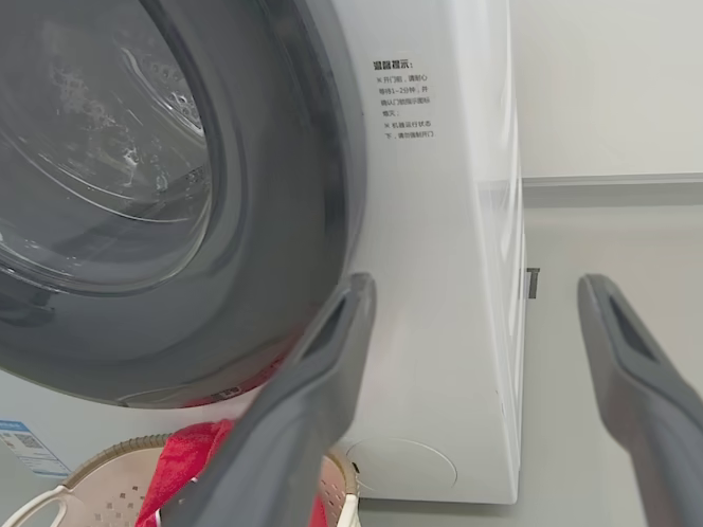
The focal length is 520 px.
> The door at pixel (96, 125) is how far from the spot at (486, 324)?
Around 315 mm.
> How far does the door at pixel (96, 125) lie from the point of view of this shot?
Estimated at 410 mm.
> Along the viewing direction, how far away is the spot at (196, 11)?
255 mm or so.
